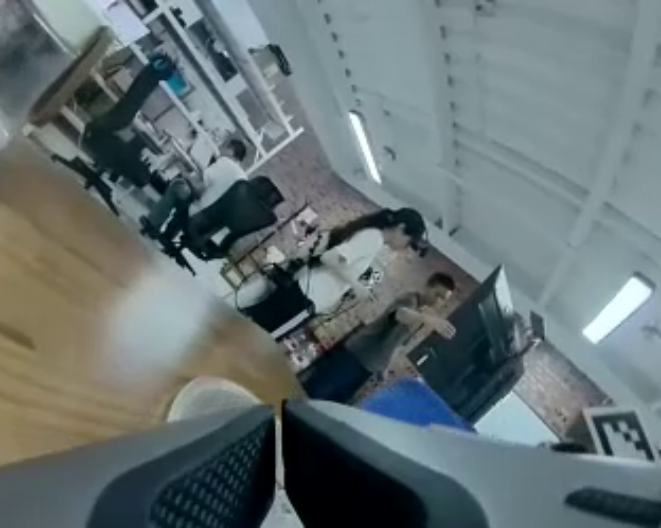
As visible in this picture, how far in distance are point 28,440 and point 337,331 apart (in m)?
3.64

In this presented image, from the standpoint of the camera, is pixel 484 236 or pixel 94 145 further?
pixel 484 236

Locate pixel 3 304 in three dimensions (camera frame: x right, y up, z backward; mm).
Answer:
(-189, -27, -129)

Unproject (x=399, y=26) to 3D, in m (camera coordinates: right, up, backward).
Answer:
(0.647, 2.004, -2.346)

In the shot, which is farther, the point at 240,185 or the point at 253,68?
the point at 253,68

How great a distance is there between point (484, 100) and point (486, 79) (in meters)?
0.20

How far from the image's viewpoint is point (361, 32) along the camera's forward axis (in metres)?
2.74

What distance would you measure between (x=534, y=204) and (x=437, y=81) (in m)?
1.37

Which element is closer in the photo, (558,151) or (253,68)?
(558,151)

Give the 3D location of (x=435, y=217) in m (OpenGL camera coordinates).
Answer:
(1.417, 0.617, -4.251)

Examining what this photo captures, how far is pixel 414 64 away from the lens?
8.520 ft

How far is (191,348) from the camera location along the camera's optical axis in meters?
0.33

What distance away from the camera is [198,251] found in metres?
2.27

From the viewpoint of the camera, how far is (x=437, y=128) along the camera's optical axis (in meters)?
2.74

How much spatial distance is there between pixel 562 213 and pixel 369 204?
2.63 metres

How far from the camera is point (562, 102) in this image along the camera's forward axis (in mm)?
1775

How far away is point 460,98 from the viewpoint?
2.50 meters

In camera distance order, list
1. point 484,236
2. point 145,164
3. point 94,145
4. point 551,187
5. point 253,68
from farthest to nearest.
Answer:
1. point 484,236
2. point 253,68
3. point 551,187
4. point 145,164
5. point 94,145

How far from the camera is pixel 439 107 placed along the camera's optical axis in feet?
8.46

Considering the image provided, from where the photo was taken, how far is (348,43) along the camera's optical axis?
3015 millimetres

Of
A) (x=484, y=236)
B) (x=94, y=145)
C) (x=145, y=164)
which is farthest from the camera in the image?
(x=484, y=236)

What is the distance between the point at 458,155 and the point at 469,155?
0.524ft

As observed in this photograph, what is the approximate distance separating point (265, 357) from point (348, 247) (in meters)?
1.03
